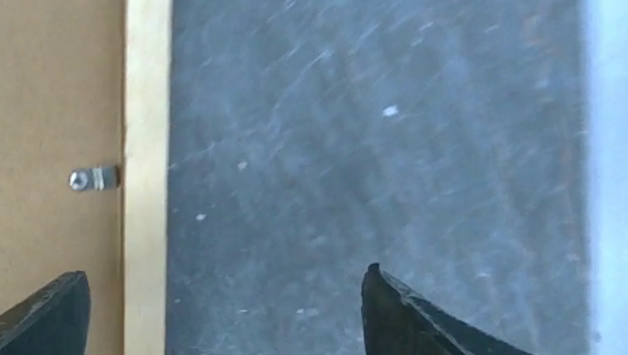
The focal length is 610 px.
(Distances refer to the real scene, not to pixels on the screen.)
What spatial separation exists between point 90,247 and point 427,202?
15.5 cm

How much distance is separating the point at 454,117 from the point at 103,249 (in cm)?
16.8

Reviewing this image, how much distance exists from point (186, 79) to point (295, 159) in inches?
2.19

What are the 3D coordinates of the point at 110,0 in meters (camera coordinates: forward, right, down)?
(0.195, -0.067, -0.058)

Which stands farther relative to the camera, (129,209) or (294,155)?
(294,155)

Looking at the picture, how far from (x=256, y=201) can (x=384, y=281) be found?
112mm

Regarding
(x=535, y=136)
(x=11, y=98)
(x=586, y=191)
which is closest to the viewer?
(x=11, y=98)

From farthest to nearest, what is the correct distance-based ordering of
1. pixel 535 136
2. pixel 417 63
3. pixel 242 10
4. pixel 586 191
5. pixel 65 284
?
1. pixel 586 191
2. pixel 535 136
3. pixel 417 63
4. pixel 242 10
5. pixel 65 284

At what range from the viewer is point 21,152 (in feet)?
0.606

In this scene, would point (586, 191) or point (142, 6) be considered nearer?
point (142, 6)

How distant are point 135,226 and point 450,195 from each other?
0.505 ft

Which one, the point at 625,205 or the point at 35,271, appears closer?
the point at 35,271

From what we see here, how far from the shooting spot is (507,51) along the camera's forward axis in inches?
11.81

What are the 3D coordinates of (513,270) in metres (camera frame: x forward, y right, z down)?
(0.323, 0.100, 0.048)

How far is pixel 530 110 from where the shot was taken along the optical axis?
31.3cm

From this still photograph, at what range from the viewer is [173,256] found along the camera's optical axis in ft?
0.736

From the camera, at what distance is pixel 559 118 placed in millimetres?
325

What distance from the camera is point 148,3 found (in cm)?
19.1

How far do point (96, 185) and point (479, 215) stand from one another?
0.611ft

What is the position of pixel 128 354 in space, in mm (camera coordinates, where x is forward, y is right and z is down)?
(204, -65, 62)

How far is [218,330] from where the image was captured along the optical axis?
9.37 inches

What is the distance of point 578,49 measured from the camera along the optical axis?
1.066 feet

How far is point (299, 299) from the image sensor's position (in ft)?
0.842
